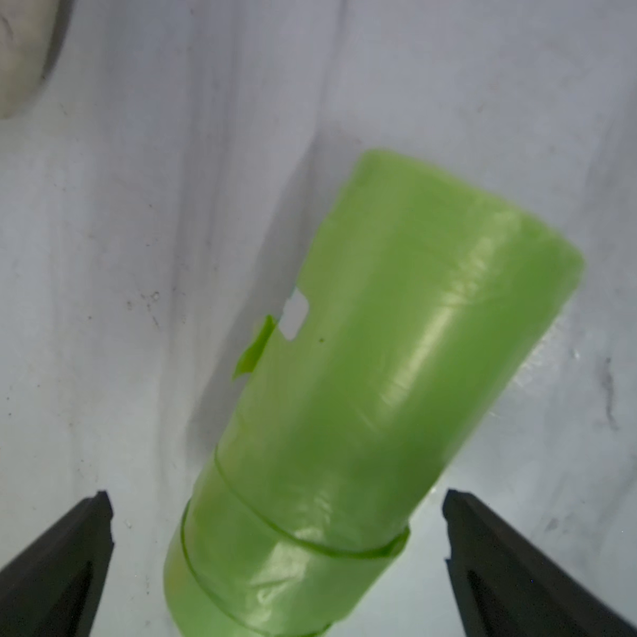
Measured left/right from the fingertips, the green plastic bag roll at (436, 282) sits 3.0 centimetres right.
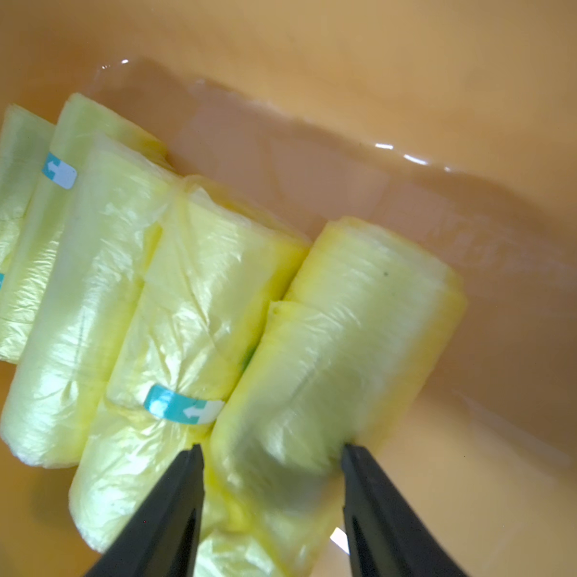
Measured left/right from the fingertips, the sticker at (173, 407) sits 3.3 centimetres left.
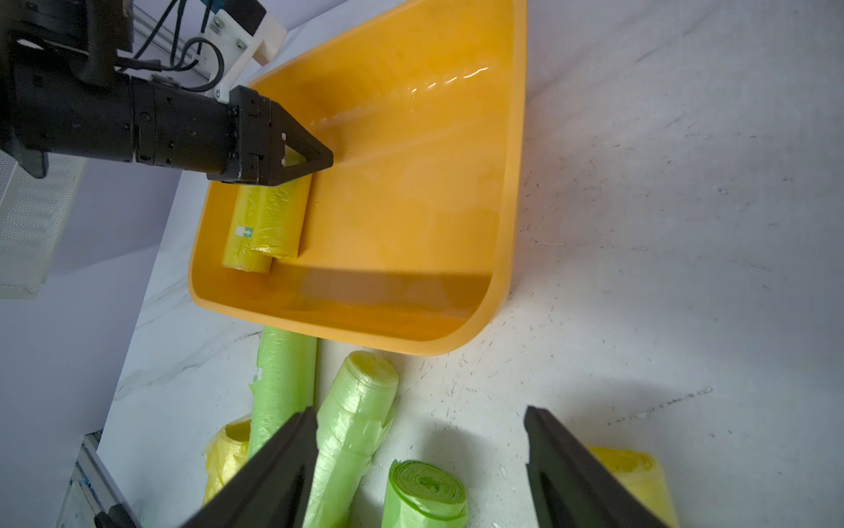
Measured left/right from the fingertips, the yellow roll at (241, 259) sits 19.8 centimetres left.
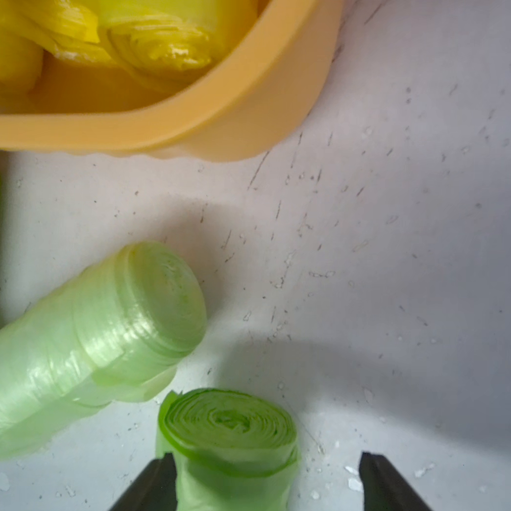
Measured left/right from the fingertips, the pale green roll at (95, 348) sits 6.0 centimetres left.
